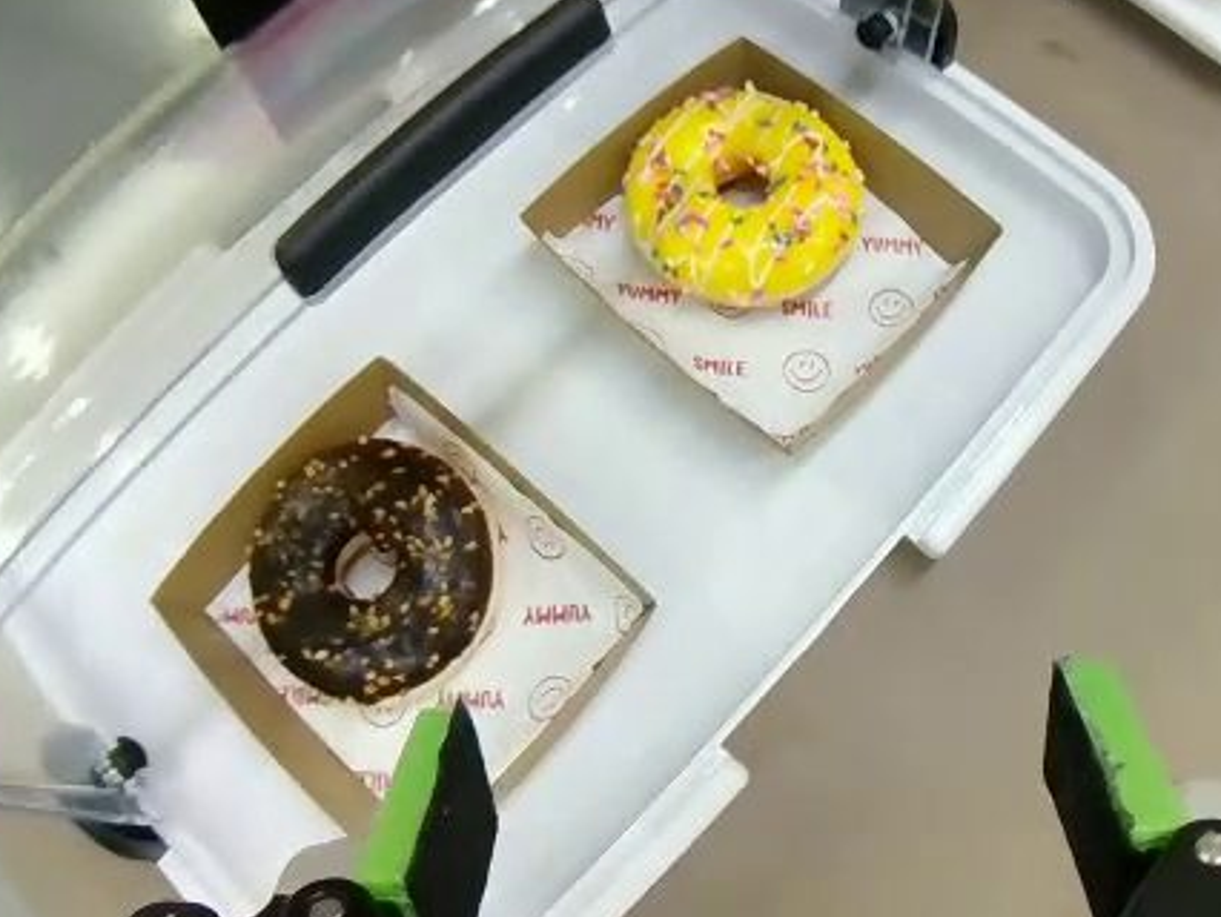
Measuring each object's horizontal distance from the right edge of the image, which is farther, the chocolate nut donut at (371, 491) or the yellow donut at (732, 253)?
the chocolate nut donut
Pushing the chocolate nut donut at (371, 491) from its right side in the image, would it travel toward the middle or the edge of the photo?
the edge
Tearing strips off a print of this image starting at its bottom, which of the chocolate nut donut at (371, 491) or the yellow donut at (732, 253) is torn away first?
the chocolate nut donut
